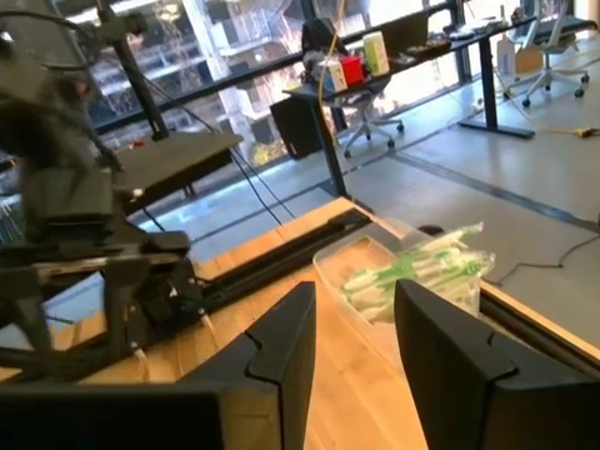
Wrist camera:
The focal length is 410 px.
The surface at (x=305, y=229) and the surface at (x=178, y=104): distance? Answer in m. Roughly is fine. 3.0
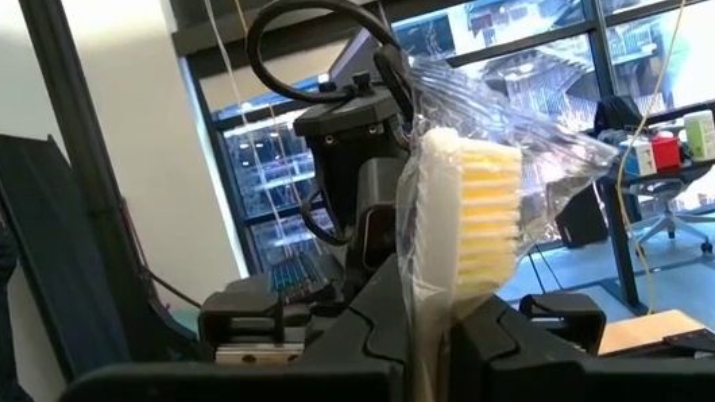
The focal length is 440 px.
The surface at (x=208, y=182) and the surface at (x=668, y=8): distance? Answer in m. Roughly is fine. 3.9
